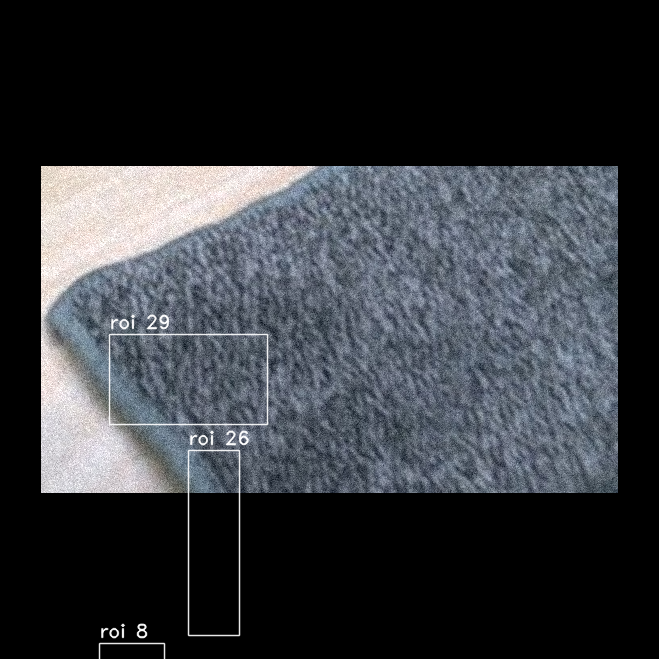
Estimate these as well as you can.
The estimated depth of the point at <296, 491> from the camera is 13.3 cm.
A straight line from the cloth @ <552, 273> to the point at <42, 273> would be 11.8 cm long.
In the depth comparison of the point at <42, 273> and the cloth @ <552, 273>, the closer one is the point at <42, 273>.
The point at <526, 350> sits 16.3 cm from the camera.
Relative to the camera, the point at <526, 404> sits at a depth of 15.5 cm.
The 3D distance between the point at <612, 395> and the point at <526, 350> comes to 2.1 cm.
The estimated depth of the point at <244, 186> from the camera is 17.1 cm.
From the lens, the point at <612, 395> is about 16.1 cm away.
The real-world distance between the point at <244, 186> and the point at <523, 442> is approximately 8.7 cm.
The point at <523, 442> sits 15.0 cm from the camera.
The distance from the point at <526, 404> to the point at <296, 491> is 5.5 cm.
